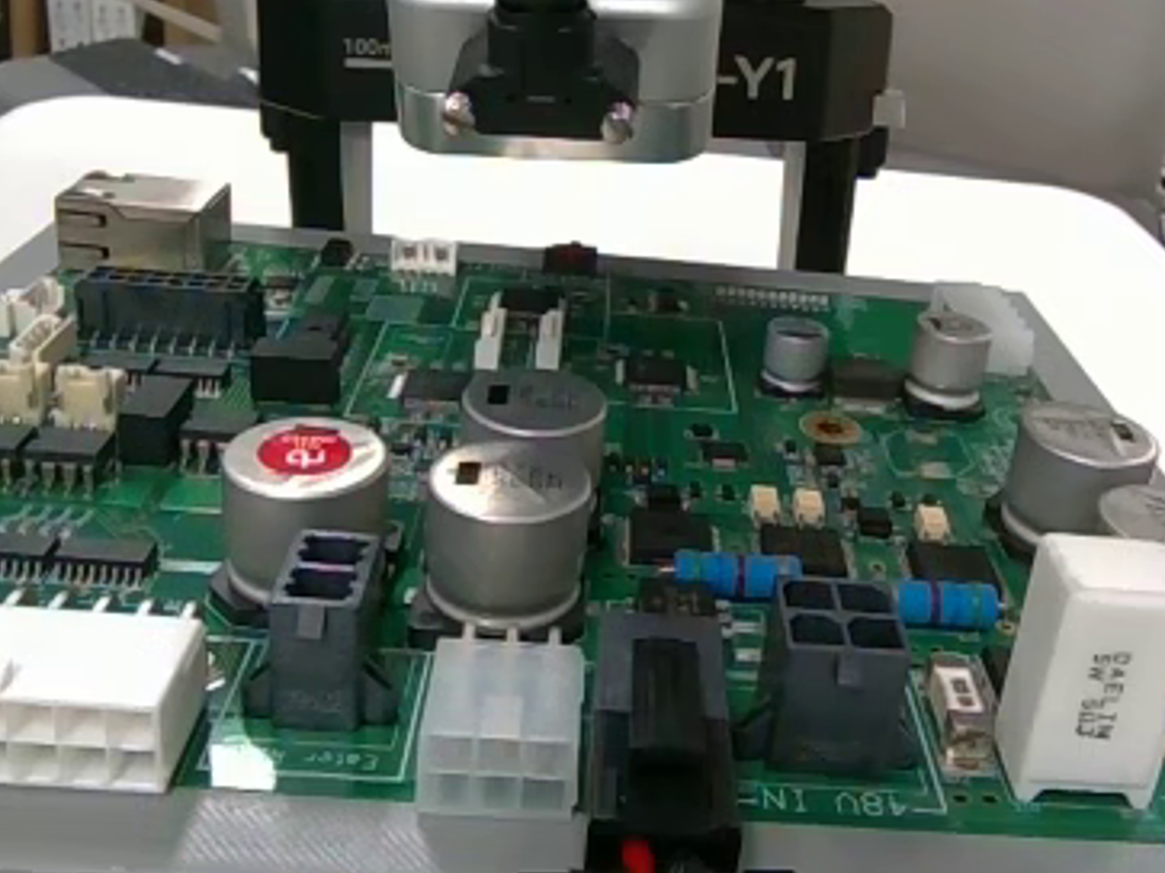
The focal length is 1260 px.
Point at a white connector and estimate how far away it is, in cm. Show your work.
Location: (508, 726)
Edge pixels: (494, 817), (505, 640)
Span in pixels = √((505 − 494)² + (817 − 640)²) = 177 px
Physical span ≈ 1.7 cm
Distance = focal length × physical span ÷ span in pixels = 1260 × 1.7 ÷ 177 = 12.1 cm
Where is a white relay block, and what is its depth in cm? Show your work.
Location: (1089, 659)
Edge pixels: (1069, 793), (1132, 541)
Span in pixels = √((1132 − 1069)² + (793 − 541)²) = 260 px
Physical span ≈ 2.5 cm
Distance = focal length × physical span ÷ span in pixels = 1260 × 2.5 ÷ 260 = 12.1 cm
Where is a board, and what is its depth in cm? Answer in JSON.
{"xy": [893, 428], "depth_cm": 18.9}
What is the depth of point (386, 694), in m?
0.124
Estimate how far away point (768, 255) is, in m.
0.663
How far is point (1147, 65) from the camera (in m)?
1.679
